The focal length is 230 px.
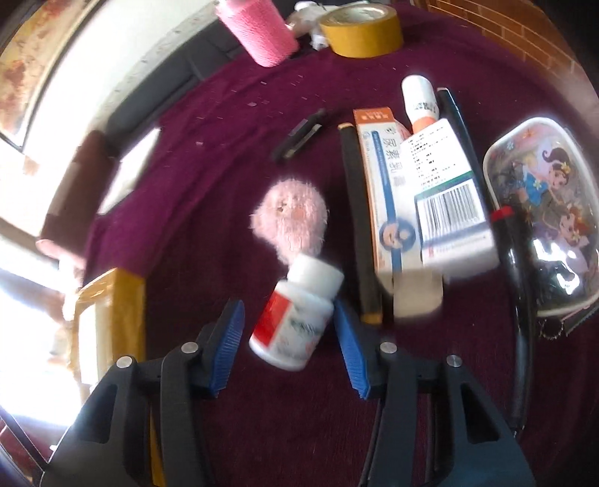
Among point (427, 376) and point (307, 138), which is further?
point (307, 138)

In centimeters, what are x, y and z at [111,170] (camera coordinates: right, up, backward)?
(-122.6, 52.9, -119.8)

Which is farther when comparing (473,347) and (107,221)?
(107,221)

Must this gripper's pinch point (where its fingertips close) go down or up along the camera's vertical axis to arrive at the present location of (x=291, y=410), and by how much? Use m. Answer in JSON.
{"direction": "down", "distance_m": 0.064}

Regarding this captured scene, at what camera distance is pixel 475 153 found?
0.101 meters

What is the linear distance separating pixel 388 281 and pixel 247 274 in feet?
0.325

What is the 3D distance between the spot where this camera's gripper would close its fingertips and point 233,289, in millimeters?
56

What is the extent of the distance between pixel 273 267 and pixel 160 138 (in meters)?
0.408

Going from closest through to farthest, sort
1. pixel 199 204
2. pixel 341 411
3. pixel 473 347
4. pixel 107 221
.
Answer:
pixel 473 347 < pixel 341 411 < pixel 199 204 < pixel 107 221

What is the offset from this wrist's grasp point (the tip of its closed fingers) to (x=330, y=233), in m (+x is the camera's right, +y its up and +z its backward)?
(0.026, 0.044, -0.017)

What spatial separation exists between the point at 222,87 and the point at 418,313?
0.434 meters

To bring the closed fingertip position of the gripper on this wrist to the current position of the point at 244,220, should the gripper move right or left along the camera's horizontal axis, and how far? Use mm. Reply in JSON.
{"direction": "left", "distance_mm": 36}

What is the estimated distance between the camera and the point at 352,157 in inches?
5.53

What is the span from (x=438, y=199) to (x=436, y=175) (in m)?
0.013

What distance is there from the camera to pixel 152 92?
954 millimetres

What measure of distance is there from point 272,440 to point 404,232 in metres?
0.151

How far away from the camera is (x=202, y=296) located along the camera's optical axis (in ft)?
0.587

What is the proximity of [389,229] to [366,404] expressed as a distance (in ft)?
0.317

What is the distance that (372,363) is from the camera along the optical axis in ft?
0.223

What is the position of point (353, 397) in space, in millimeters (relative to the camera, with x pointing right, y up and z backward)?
(37, -84, -104)

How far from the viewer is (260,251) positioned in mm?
168

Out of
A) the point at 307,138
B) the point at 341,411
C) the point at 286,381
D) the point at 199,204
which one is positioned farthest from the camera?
the point at 199,204

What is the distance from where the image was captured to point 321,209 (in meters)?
0.129

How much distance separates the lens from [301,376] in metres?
0.122

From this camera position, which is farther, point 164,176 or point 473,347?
point 164,176

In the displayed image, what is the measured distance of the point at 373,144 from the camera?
0.134 m

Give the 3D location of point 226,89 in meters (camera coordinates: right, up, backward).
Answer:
(-0.105, 0.268, -0.318)
